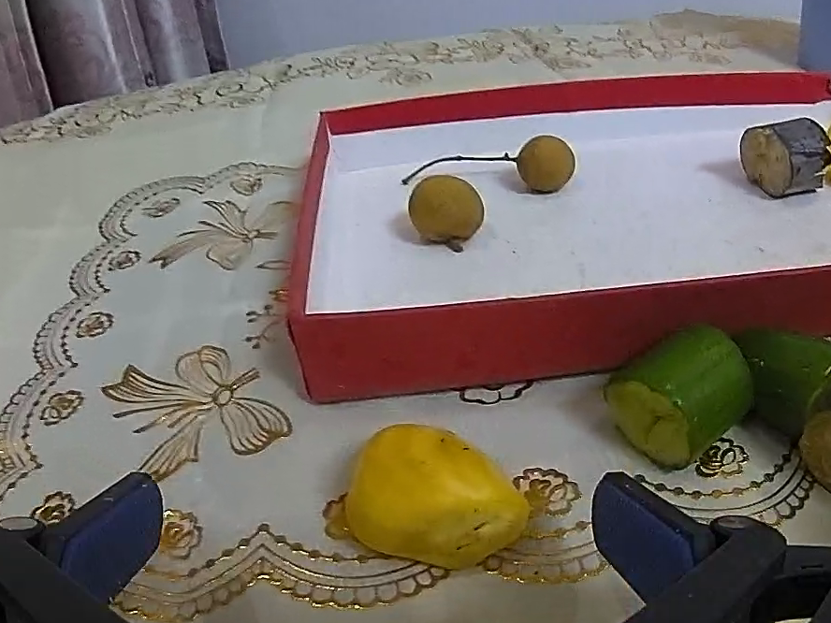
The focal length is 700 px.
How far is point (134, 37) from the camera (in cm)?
94.5
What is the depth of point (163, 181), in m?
0.398
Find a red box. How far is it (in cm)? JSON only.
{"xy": [429, 346], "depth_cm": 20.9}
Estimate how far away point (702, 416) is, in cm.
17.2
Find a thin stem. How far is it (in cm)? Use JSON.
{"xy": [459, 156], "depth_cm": 36.2}
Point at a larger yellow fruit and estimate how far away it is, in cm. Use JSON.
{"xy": [429, 499], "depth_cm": 16.2}
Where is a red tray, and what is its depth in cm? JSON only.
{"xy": [657, 144], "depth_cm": 34.9}
